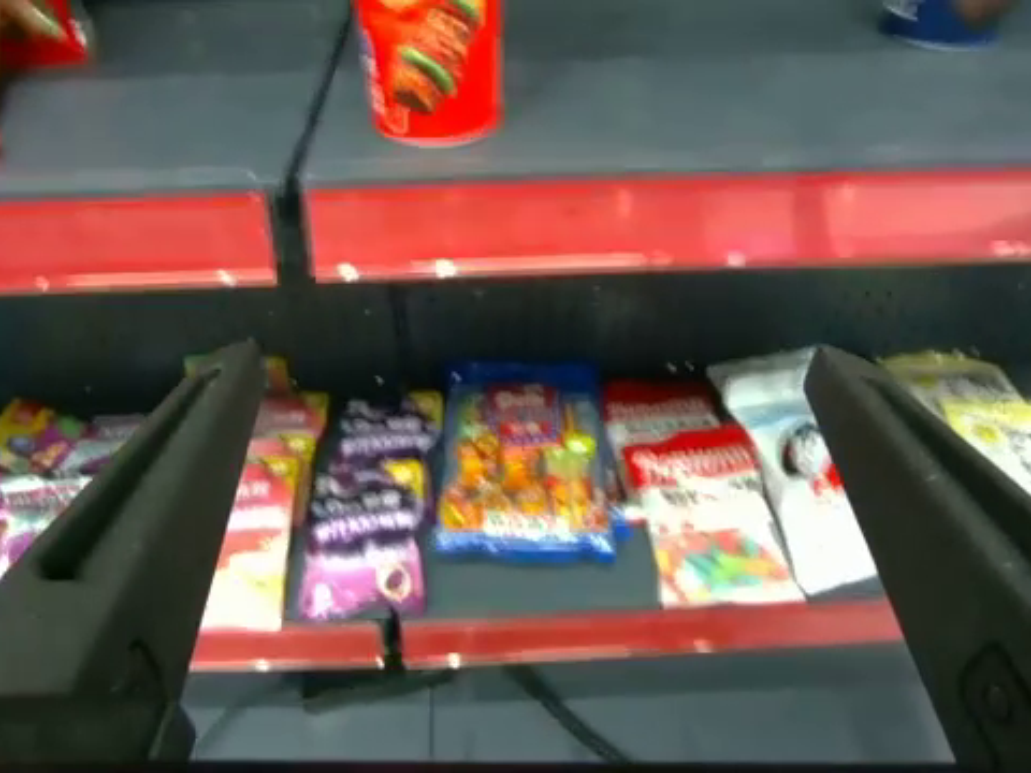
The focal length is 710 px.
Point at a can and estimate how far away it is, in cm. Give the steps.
Position in the image: (428, 39)
Opposite edges: (366, 73), (501, 73)
Size in the image = 501 − 366 = 135 px
Physical size ≈ 6.3 cm
Distance = focal length × physical size / size in the image = 710 × 6.3 / 135 = 33.1 cm
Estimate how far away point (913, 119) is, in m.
0.347
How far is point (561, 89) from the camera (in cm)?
38.1
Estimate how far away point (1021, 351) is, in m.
0.807
